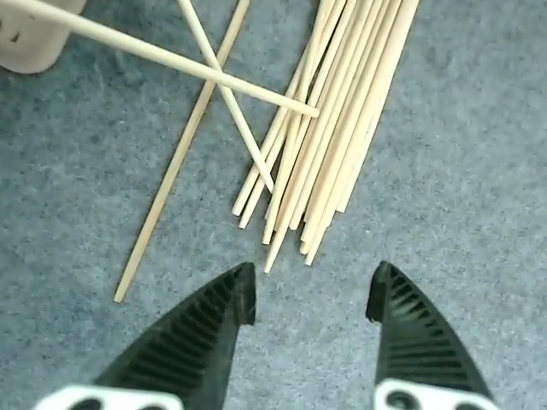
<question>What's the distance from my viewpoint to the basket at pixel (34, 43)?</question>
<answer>approximately 20.8 cm</answer>
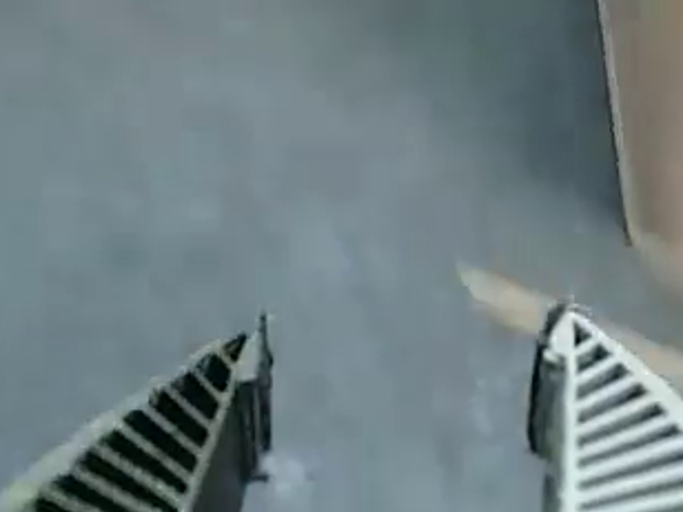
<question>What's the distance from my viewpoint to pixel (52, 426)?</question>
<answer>approximately 29.9 cm</answer>
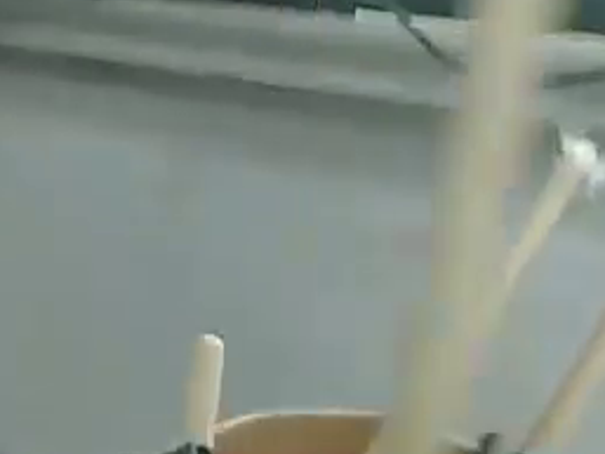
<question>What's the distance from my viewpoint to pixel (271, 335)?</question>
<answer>approximately 47.4 cm</answer>
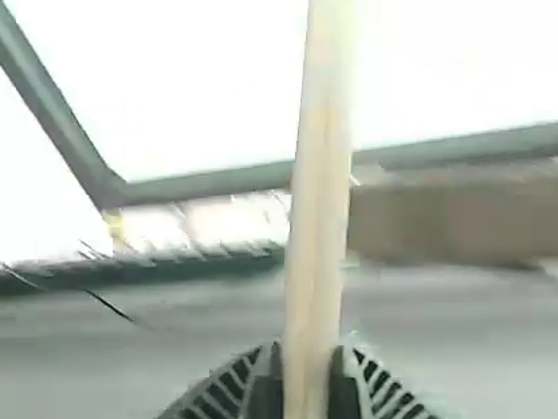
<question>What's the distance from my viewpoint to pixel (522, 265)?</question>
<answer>approximately 33.6 cm</answer>
